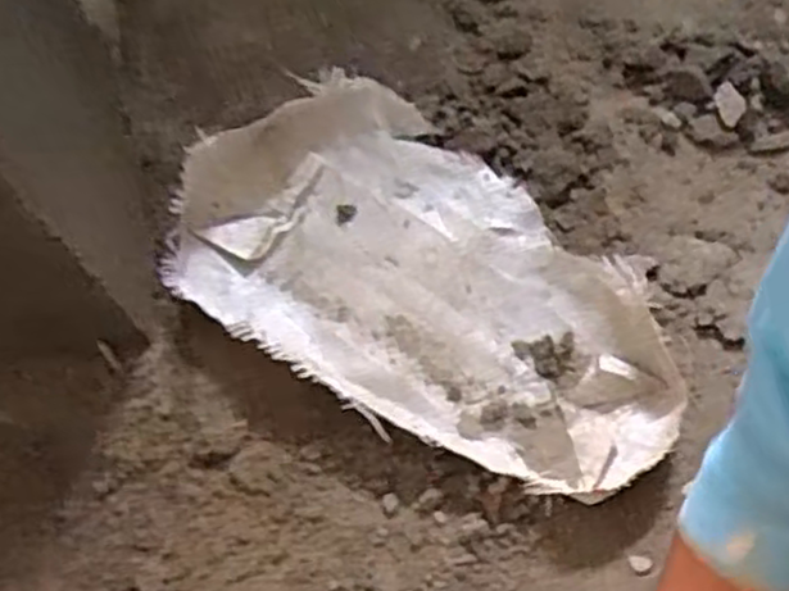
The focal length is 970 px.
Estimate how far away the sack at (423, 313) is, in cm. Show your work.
Edge pixels: (198, 139), (670, 452)
Physical size ≈ 41.1 cm
Apparent size = √((670 − 198)² + (452 − 139)²) = 566 px
Depth = focal length × physical size ÷ apparent size = 970 × 41.1 ÷ 566 = 70.4 cm
